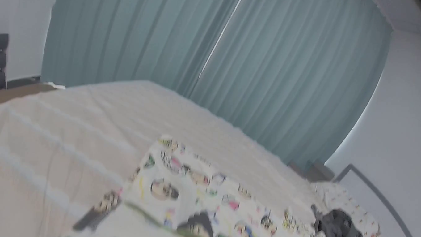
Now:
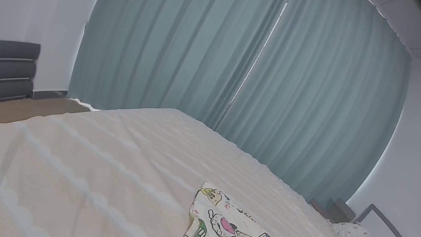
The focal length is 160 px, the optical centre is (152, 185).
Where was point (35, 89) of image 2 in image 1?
[8, 78]
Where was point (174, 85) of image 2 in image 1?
[146, 57]
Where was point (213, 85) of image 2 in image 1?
[184, 55]
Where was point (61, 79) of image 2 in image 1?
[32, 64]
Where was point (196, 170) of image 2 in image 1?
[157, 128]
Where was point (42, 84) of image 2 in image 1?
[14, 73]
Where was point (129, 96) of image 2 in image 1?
[102, 73]
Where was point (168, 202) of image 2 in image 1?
[126, 147]
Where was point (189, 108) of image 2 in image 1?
[162, 79]
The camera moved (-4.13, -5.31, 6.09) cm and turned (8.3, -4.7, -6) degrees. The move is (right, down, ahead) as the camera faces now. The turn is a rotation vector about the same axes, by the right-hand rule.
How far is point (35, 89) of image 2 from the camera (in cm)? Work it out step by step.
In image 1: (8, 78)
Lens distortion: too large to triangulate
Depth by eye ≈ 124.2 cm
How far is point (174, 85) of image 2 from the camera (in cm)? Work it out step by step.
In image 1: (146, 57)
Lens distortion: too large to triangulate
Depth by eye ≈ 124.6 cm
